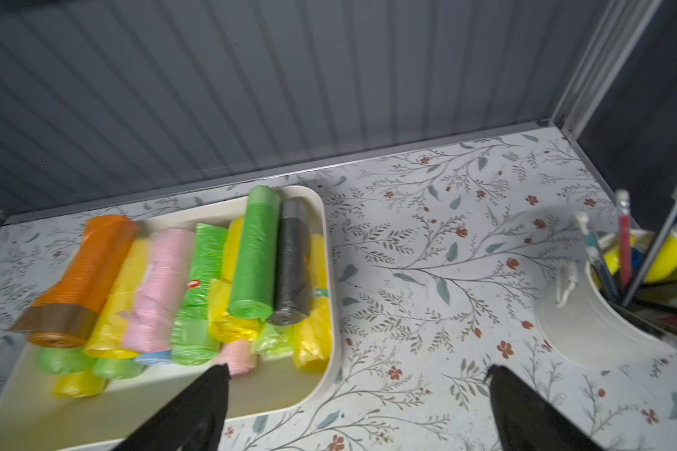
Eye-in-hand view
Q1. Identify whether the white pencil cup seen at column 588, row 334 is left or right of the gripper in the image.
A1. right

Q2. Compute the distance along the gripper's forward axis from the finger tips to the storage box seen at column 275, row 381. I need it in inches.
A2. 5.3 inches

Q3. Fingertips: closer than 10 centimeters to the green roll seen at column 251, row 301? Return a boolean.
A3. false

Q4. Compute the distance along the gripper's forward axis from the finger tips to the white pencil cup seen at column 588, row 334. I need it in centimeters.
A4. 11.5 centimeters

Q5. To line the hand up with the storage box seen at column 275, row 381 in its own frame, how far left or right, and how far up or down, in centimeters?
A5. left 9.9 centimeters, down 18.9 centimeters

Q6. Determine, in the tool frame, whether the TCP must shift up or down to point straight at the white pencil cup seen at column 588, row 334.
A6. down

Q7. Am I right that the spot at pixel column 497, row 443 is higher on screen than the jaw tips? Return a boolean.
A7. false

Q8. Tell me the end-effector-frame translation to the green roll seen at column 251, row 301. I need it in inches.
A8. left 4.1 inches, down 3.1 inches, forward 5.2 inches

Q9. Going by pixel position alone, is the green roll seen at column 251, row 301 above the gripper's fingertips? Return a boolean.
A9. true

